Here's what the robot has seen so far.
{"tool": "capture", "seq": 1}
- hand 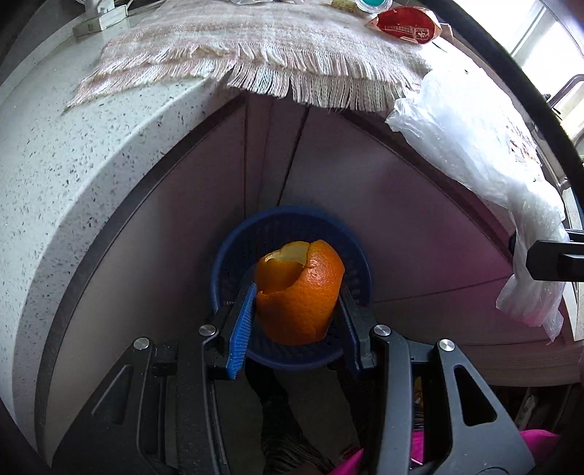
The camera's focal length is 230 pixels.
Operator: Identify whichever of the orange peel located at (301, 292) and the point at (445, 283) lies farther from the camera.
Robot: the point at (445, 283)
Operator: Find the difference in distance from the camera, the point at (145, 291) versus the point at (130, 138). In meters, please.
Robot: 0.127 m
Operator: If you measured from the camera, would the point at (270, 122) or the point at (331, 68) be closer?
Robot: the point at (331, 68)
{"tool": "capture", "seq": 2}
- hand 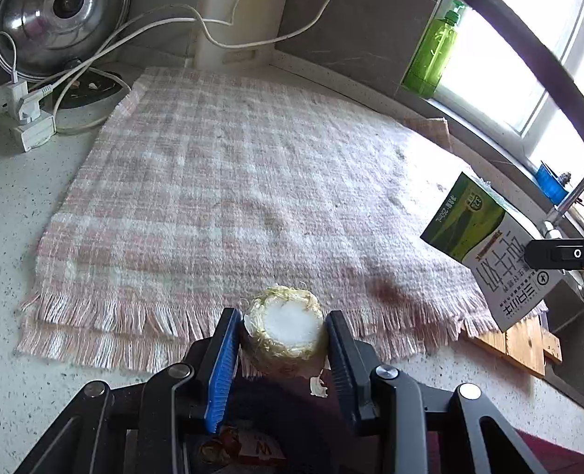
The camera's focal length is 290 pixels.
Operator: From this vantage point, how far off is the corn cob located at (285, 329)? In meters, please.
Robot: 0.108 m
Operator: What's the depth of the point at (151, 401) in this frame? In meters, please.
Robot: 0.058 m
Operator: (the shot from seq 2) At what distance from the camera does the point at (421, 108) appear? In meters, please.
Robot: 0.584 m
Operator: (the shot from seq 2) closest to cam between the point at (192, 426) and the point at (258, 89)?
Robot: the point at (192, 426)
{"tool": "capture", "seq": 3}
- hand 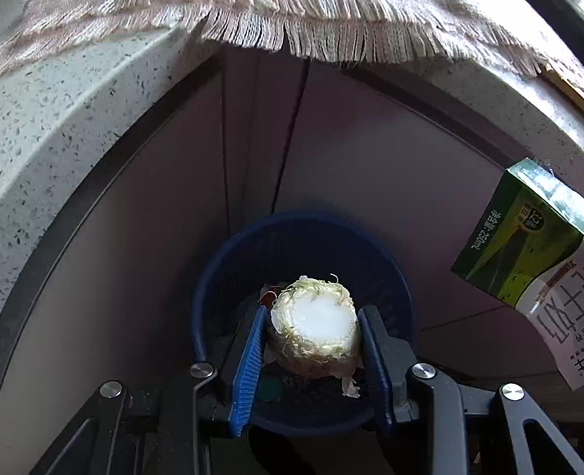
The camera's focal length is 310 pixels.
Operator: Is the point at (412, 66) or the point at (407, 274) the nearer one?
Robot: the point at (412, 66)
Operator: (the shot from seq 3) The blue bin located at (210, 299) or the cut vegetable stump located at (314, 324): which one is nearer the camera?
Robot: the cut vegetable stump
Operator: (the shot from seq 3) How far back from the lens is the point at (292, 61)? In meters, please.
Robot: 0.225 m
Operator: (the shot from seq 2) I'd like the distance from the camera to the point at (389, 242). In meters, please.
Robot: 0.273 m
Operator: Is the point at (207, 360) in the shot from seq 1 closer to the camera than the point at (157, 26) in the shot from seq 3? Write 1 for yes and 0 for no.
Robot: 1
